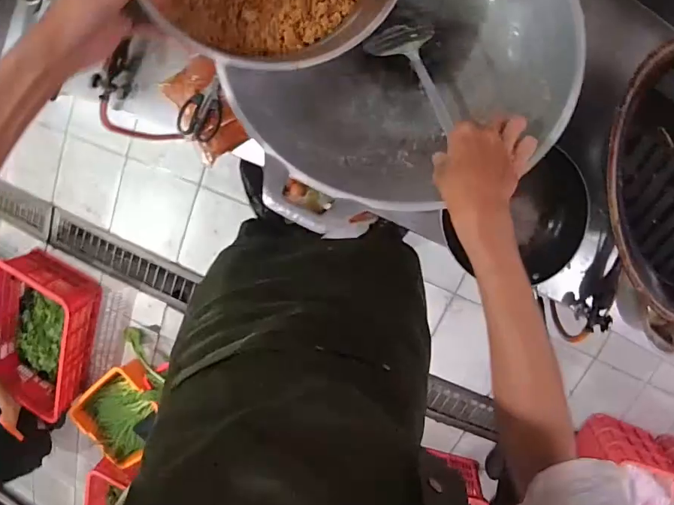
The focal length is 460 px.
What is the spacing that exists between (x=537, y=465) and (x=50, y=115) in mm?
1800

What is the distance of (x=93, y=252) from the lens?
1.637m

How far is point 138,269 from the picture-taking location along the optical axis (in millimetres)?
1654

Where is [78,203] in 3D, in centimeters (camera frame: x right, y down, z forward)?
(-99.4, -19.9, 158.3)

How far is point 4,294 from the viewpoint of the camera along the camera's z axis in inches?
60.50

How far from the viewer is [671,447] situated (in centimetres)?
135.6

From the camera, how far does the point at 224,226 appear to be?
1.514 m

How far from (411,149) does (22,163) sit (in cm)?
163.4

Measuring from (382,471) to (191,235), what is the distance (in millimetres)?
1399

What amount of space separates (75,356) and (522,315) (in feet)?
5.736

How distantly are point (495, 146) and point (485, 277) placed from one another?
129 mm

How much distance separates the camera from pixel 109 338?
68.20 inches

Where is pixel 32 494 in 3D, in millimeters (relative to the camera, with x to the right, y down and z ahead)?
(-1762, 1396, 1986)

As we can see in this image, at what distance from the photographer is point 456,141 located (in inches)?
17.28

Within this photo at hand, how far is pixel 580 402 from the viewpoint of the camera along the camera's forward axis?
160.2 cm

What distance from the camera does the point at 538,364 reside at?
385mm

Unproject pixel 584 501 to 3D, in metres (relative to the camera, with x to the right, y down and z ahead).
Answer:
(0.198, 0.192, 0.287)
